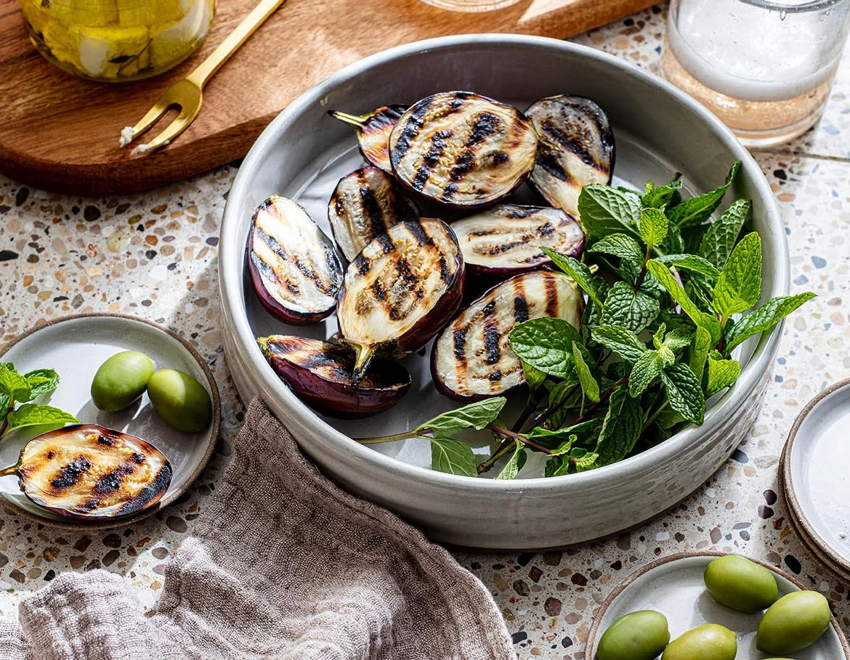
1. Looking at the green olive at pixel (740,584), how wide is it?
Close to 19 mm.
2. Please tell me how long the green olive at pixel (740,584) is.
Around 28 mm, longest side.
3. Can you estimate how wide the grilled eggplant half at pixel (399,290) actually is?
Probably around 43 mm.
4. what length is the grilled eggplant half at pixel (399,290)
Looks like 70 mm.
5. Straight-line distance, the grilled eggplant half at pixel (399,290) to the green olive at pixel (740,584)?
It's about 168 mm.
